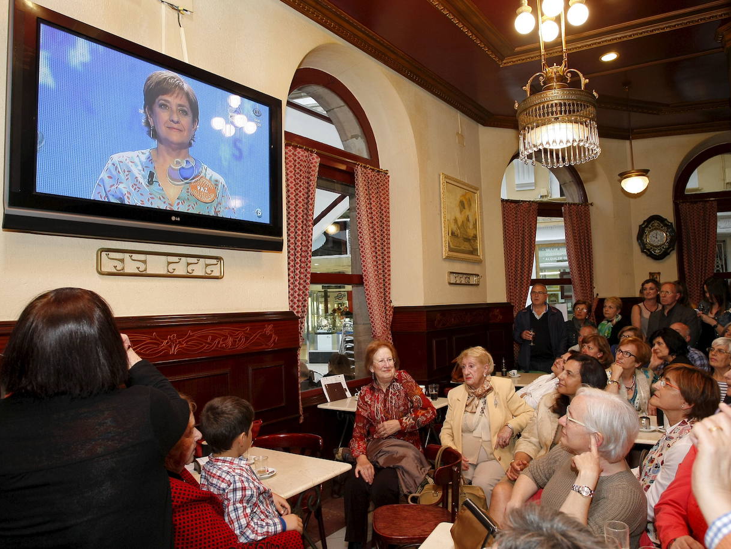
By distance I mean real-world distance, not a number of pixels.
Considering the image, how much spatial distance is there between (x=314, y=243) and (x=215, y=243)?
1.73 metres

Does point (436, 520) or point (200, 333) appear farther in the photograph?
point (200, 333)

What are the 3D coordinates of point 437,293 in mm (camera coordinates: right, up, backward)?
(836, -226, -6349)

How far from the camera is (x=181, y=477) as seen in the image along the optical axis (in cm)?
212

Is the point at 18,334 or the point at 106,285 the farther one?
the point at 106,285

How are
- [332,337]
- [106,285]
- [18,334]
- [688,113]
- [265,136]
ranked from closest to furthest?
[18,334] < [106,285] < [265,136] < [332,337] < [688,113]

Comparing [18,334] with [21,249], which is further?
[21,249]

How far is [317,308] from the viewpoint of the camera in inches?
211

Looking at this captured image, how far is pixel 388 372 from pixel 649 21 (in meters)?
4.48

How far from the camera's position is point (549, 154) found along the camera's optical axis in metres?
4.49

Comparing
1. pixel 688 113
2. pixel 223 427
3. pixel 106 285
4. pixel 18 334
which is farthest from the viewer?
pixel 688 113

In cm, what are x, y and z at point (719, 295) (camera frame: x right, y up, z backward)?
(403, -23, -614)

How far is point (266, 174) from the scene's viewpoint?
410 cm

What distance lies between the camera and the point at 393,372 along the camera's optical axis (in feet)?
12.5

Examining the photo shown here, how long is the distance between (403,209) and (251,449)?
3.49m

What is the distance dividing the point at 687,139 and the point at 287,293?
778 centimetres

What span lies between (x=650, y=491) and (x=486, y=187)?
18.5ft

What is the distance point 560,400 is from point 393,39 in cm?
383

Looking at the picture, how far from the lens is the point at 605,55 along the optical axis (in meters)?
6.11

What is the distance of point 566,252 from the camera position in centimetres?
899

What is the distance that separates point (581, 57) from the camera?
616 centimetres

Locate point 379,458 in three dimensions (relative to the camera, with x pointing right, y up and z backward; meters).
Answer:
(0.09, -1.17, -3.50)

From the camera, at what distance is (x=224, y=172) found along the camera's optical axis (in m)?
3.79
